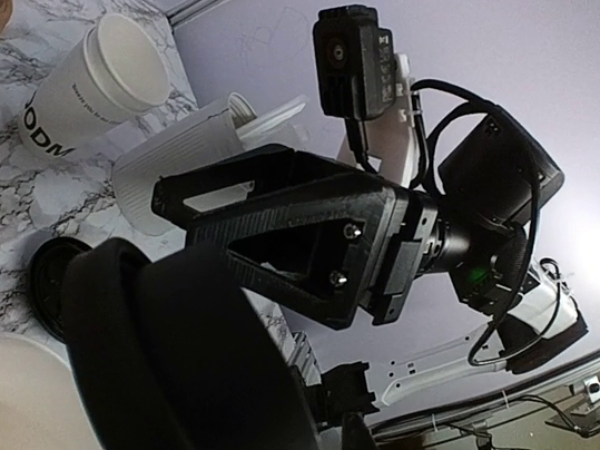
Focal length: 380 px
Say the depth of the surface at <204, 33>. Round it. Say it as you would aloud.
seventy-two centimetres
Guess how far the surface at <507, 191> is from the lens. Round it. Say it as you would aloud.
twenty centimetres
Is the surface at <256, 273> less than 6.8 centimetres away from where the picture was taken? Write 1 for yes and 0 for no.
0
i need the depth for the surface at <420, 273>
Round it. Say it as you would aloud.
twenty-two centimetres
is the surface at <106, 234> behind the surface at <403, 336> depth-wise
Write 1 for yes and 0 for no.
0
